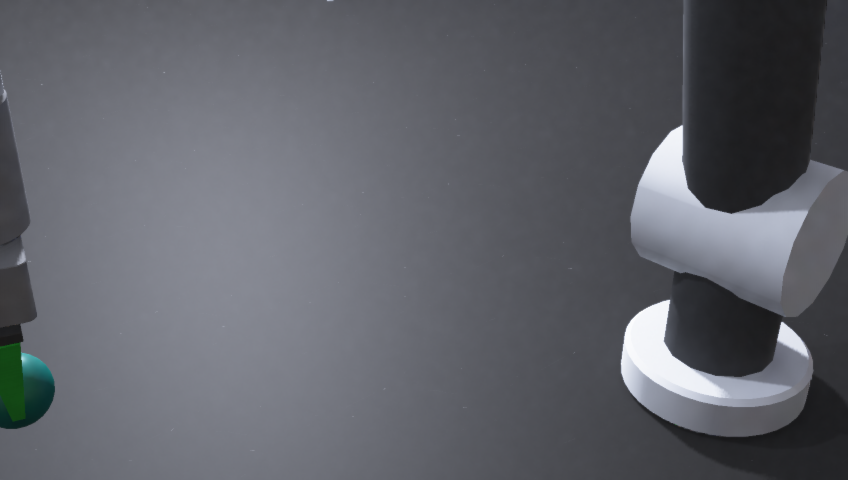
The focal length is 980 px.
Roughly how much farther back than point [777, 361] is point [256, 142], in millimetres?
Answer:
423 millimeters
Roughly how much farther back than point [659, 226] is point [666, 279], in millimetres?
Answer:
214 millimeters
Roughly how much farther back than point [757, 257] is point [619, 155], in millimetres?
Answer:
489 millimeters
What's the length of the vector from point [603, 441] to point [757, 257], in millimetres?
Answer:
173 millimeters
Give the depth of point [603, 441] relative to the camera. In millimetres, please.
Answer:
703 millimeters
